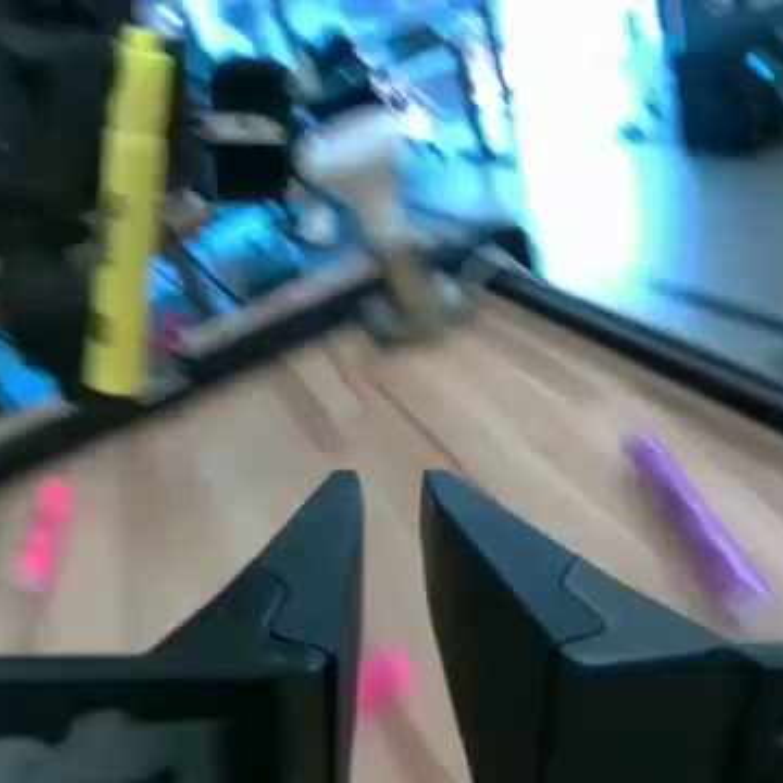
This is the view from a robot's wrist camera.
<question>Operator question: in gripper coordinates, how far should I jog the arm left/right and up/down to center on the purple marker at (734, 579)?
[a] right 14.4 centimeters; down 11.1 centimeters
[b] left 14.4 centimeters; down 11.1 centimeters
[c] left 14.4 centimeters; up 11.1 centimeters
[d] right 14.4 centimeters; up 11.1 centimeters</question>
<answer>[a]</answer>
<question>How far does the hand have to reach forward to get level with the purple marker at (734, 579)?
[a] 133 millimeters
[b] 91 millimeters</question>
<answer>[a]</answer>
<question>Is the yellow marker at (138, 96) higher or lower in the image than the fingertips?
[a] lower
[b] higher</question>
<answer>[b]</answer>
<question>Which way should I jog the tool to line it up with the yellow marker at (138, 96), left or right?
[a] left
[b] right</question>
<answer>[a]</answer>
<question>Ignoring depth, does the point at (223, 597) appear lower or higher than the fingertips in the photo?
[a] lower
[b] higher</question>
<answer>[a]</answer>
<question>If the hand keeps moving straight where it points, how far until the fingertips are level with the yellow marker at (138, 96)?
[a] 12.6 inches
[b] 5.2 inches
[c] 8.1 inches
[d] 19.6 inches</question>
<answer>[b]</answer>
